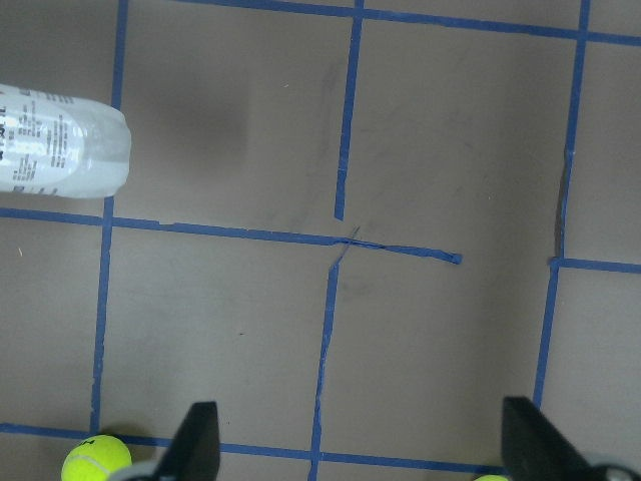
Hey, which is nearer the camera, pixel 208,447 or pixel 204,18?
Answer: Of pixel 208,447 and pixel 204,18, the one in front from the camera's view is pixel 208,447.
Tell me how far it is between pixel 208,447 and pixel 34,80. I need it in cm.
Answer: The distance from pixel 208,447 to pixel 34,80 is 49.5 centimetres.
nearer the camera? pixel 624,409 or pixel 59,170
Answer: The nearer to the camera, of pixel 624,409 and pixel 59,170, is pixel 59,170.
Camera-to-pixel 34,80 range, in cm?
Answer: The range from the camera to pixel 34,80 is 48.2 centimetres.
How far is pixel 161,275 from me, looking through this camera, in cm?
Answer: From where the picture was taken, pixel 161,275 is about 49.8 centimetres away.
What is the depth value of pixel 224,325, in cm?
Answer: The z-distance from the camera to pixel 224,325 is 50.3 centimetres.
